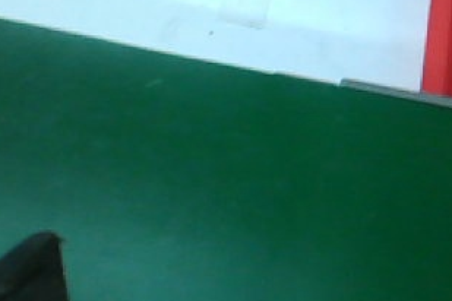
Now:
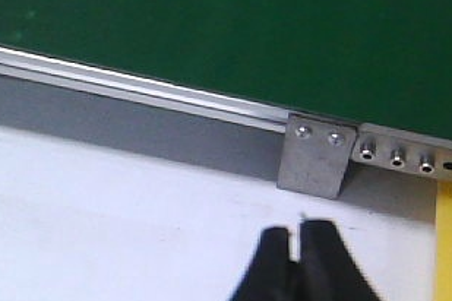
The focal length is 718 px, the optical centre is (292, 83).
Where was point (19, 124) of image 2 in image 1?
out of view
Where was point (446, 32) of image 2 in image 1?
[397, 259]
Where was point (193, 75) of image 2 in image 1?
out of view
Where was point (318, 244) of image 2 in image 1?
on the gripper
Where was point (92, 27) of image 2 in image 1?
out of view
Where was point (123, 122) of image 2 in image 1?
out of view
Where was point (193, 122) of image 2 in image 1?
out of view
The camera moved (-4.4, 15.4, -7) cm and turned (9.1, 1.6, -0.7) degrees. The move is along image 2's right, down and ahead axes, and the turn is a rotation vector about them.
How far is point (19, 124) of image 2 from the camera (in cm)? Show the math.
Match in image 1: out of view, so can't triangulate
Estimated depth ≈ 39.6 cm
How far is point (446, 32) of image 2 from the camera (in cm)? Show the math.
Match in image 1: (397, 259)
Lens distortion: small
With the camera's turn undone = (397, 259) rotated by (-9.1, -1.6, 0.7) degrees = (379, 386)
Disparity in y = 386 - 32 = 354 px
Pixels from centre = 386 - 83 = 303 px
Depth = (focal length × move down - pixels from centre × move ahead) / disparity = (718 × 15.4 - 303 × (-7)) / 354 = (11057.2 - (-2121)) / 354 = 13178.2 / 354 = 37.2 cm
